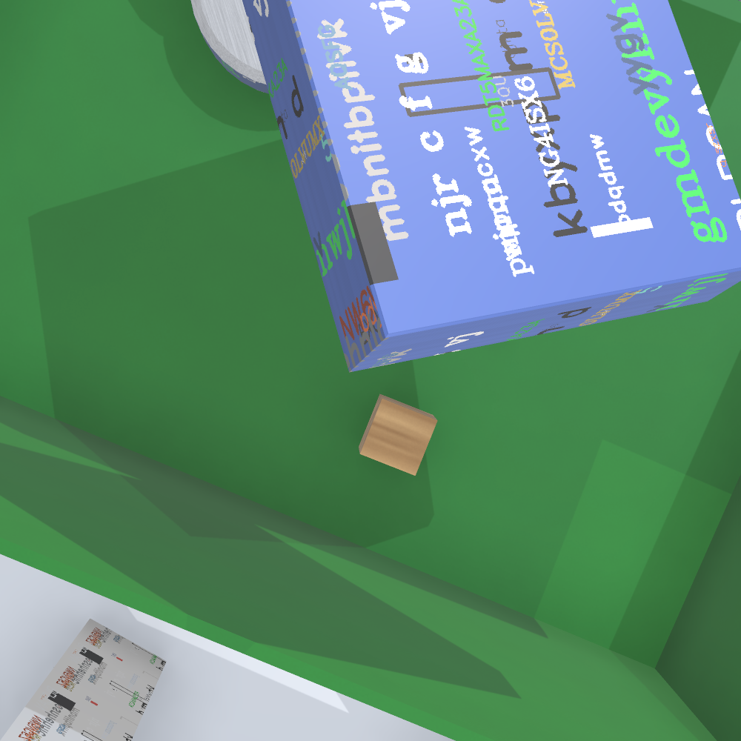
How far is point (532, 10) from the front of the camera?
38.7cm

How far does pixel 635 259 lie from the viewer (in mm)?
372

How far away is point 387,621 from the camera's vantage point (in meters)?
0.468

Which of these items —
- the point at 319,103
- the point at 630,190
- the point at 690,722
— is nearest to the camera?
the point at 319,103

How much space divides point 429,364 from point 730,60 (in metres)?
0.190

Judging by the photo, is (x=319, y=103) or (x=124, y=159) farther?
(x=124, y=159)

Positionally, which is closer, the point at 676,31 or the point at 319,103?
the point at 319,103

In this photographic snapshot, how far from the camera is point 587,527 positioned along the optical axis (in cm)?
59.5

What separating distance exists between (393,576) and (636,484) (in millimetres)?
122

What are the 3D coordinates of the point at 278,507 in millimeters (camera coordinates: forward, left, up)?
(590, 41, -61)

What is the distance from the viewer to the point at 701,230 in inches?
15.08

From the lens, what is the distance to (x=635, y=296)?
377 millimetres

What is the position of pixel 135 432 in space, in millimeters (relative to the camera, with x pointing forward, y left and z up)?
(586, 105, -28)

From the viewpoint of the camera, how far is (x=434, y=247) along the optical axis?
352 millimetres

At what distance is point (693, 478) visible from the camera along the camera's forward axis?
59.5 centimetres

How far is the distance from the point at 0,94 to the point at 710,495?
36.3 centimetres

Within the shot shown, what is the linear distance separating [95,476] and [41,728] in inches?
3.76

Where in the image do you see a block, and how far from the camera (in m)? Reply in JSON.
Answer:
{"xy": [397, 434], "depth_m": 0.564}
